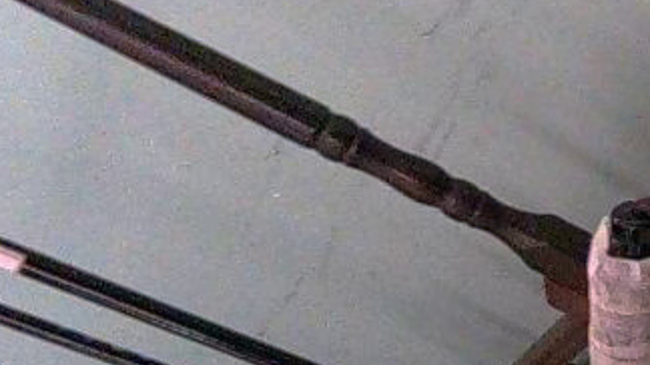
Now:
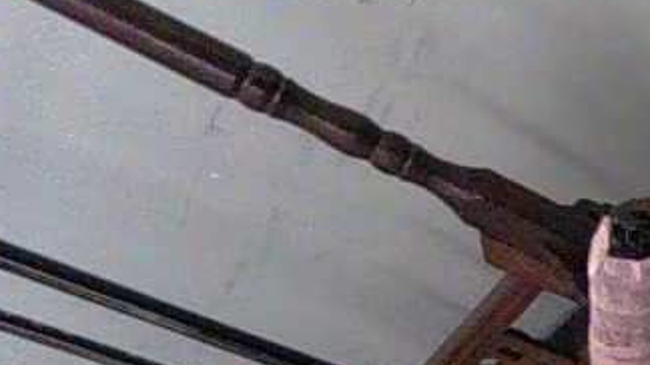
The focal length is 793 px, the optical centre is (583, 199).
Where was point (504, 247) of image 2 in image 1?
[566, 291]
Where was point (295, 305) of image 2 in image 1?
[349, 318]
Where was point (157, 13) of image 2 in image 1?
[242, 68]
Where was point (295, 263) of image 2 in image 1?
[350, 279]
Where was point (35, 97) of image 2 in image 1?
[108, 119]
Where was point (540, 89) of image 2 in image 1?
[597, 120]
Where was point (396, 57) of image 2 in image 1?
[456, 87]
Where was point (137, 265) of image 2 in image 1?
[198, 277]
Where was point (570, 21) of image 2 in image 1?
[630, 56]
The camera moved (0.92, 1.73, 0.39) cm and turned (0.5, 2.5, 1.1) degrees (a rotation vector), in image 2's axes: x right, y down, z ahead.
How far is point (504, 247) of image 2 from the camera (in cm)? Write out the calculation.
In image 1: (566, 291)
Lens distortion: small
With the camera's turn undone = (566, 291) rotated by (-0.5, -2.5, -1.1) degrees = (533, 299)
Parallax in y = 299 − 247 = 52 px
Pixels from centre = 299 − 199 = 100 px
Depth = (focal length × move down − pixels from centre × move ahead) ÷ parallax = (793 × 1.73 − 100 × 0.39) ÷ 52 = (1371.89 − 39) ÷ 52 = 1332.89 ÷ 52 = 25.6 cm
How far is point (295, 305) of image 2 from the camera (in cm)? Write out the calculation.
In image 1: (349, 318)
Lens distortion: small
With the camera's turn undone = (349, 318) rotated by (-0.5, -2.5, -1.1) degrees = (313, 332)
Parallax in y = 332 − 305 = 27 px
Pixels from centre = 332 − 199 = 133 px
Depth = (focal length × move down − pixels from centre × move ahead) ÷ parallax = (793 × 1.73 − 133 × 0.39) ÷ 27 = (1371.89 − 51.87) ÷ 27 = 1320.02 ÷ 27 = 48.9 cm
